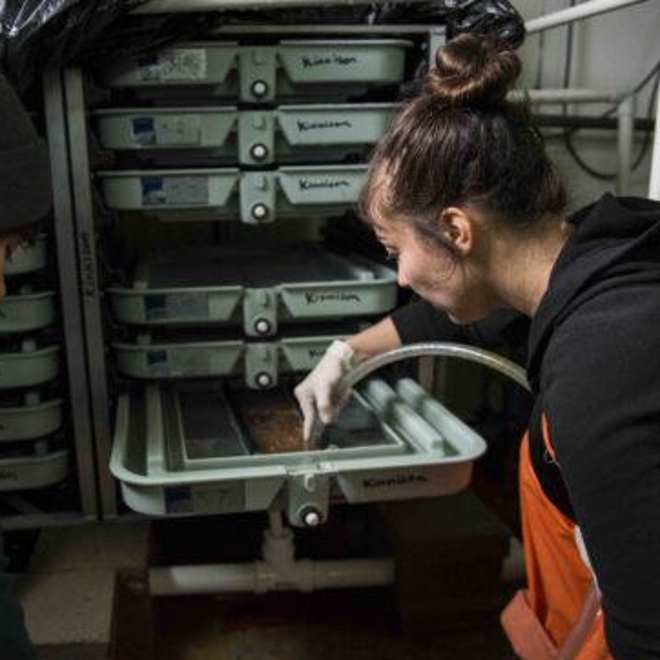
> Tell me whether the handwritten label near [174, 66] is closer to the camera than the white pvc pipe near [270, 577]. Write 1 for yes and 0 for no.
1
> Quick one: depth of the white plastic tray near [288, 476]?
Approximately 1.25 m.
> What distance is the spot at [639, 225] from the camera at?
Approximately 0.89 m.
